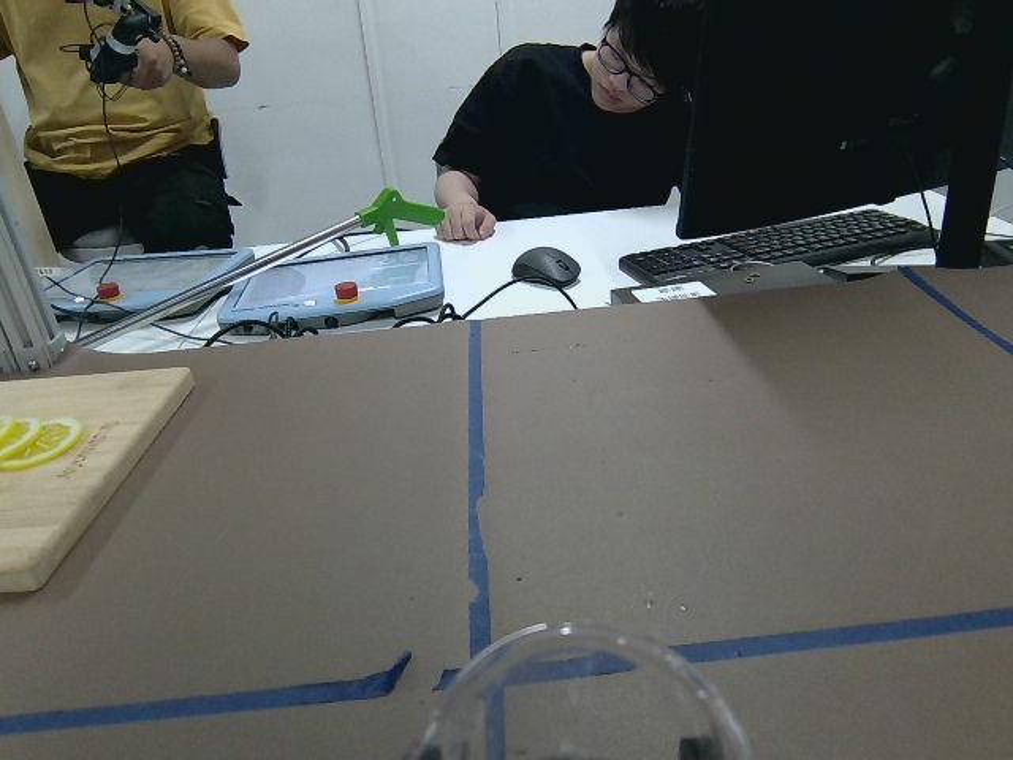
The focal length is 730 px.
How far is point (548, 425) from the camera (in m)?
0.50
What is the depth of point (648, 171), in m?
1.40
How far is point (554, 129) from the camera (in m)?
1.39
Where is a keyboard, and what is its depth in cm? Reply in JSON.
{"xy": [839, 238], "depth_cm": 103.7}
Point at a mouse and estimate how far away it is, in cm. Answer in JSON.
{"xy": [546, 262], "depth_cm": 102.3}
